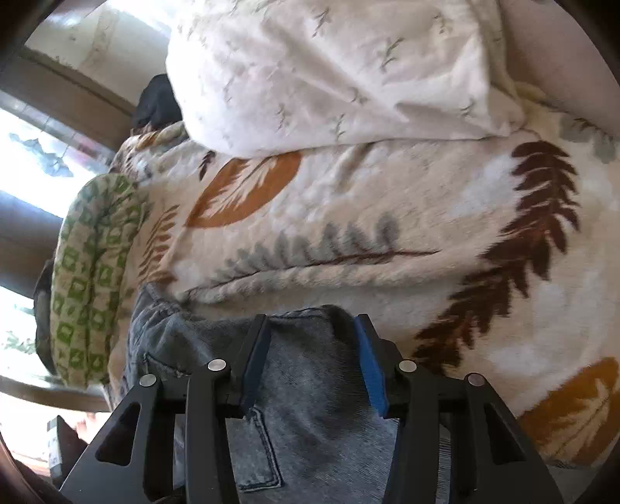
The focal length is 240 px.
Question: Which is the more distant of point x=296, y=56 and point x=473, y=108?
Answer: Point x=296, y=56.

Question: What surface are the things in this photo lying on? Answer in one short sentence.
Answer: They are lying on a cream blanket with a brown and grey leaf pattern.

Question: camera to point x=259, y=173 distance pls
Answer: 230 mm.

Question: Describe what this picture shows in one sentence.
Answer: A black two-fingered gripper is held over a dark grey garment on a leaf-patterned blanket, with a white sprig-print pillow at the top and a green and white patterned cloth item at the left.

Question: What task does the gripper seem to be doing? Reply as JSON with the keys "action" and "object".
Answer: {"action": "picking up or handling", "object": "dark grey denim-like garment"}

Question: Is the distance from the camera to the pants at x=310, y=388 smaller than the distance from the camera to point x=250, y=205?
Answer: Yes.

